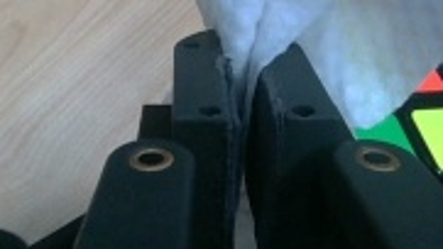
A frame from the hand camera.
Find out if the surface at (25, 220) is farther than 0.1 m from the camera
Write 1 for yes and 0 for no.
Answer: 1
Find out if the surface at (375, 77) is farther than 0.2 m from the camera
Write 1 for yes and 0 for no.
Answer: 0
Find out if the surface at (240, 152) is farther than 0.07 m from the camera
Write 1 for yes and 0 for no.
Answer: 1
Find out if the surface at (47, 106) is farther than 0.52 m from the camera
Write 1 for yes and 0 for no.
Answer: 0
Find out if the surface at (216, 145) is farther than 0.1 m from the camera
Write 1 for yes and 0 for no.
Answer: 0
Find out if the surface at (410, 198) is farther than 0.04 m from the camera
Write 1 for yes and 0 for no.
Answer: 1
